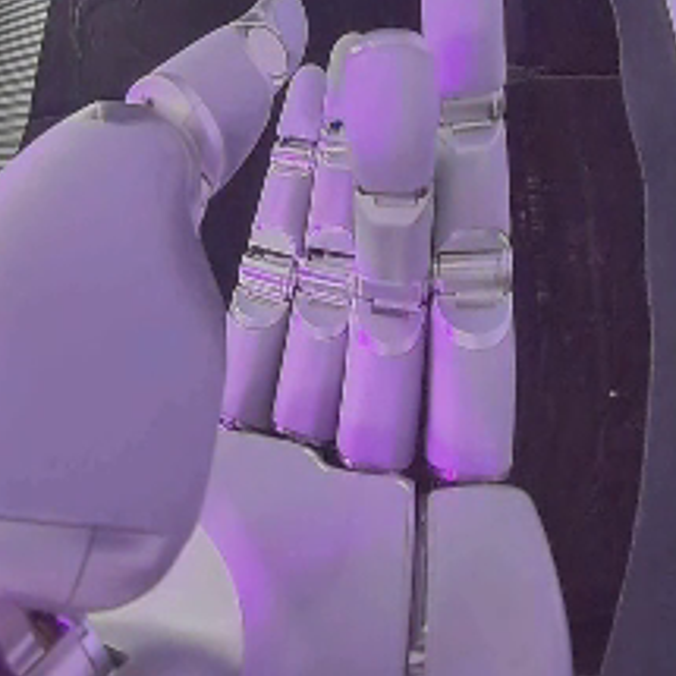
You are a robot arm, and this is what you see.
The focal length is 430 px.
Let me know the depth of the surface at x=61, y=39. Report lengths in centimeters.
roughly 85.1 centimeters

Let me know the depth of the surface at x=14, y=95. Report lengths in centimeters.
roughly 93.8 centimeters

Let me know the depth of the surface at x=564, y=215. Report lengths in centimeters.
roughly 74.8 centimeters

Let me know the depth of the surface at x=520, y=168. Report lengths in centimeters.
roughly 75.6 centimeters

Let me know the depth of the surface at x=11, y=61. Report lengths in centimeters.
roughly 94.5 centimeters

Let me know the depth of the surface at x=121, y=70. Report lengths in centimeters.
roughly 81.5 centimeters

